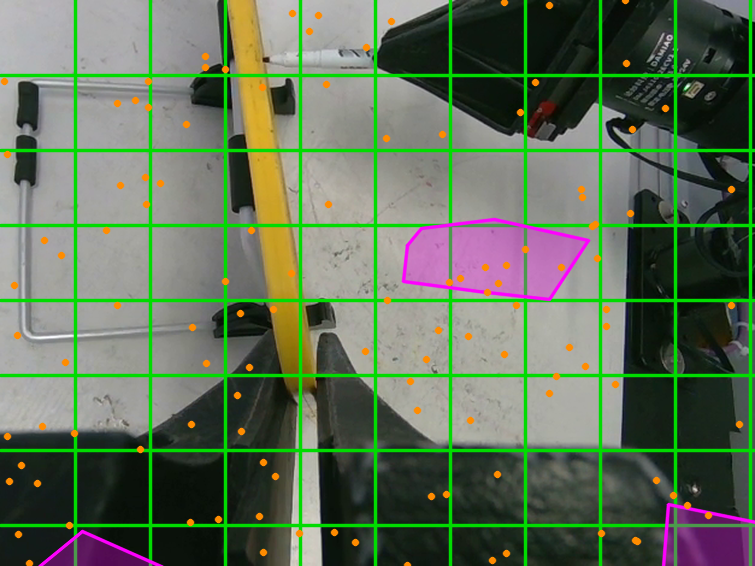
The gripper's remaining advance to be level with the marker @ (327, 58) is 0.19 m.
